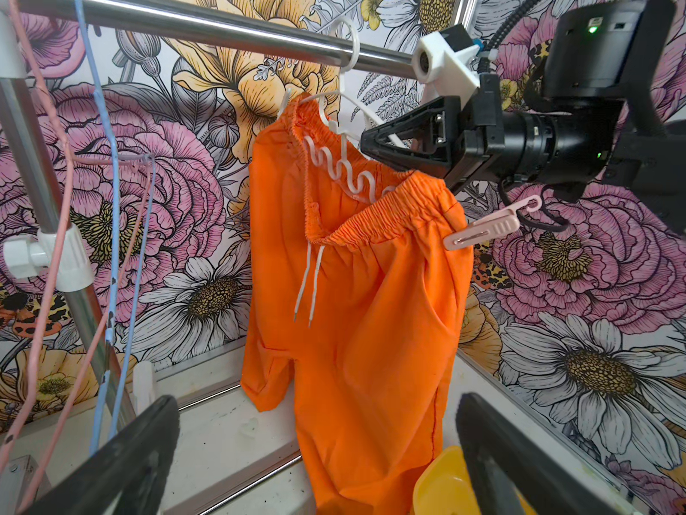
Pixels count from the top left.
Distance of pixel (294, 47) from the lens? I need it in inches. 9.7 inches
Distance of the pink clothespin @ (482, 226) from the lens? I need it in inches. 9.5 inches
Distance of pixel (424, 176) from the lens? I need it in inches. 10.1 inches
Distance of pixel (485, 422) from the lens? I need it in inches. 3.4 inches
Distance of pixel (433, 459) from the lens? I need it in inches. 18.7 inches
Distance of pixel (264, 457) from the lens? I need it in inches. 19.2 inches
